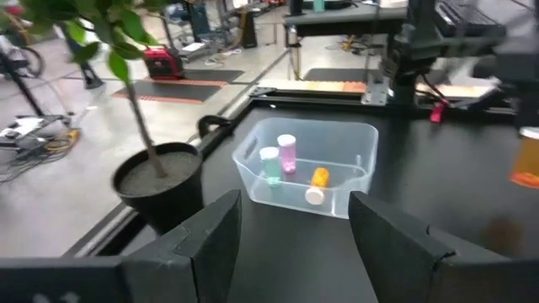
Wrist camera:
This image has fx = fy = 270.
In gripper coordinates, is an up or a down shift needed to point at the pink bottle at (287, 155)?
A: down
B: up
A
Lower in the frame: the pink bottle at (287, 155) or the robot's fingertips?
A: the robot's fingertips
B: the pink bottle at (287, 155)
A
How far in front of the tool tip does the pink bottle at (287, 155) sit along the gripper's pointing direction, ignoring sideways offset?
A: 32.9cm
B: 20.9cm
A
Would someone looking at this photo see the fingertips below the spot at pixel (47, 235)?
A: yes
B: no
B
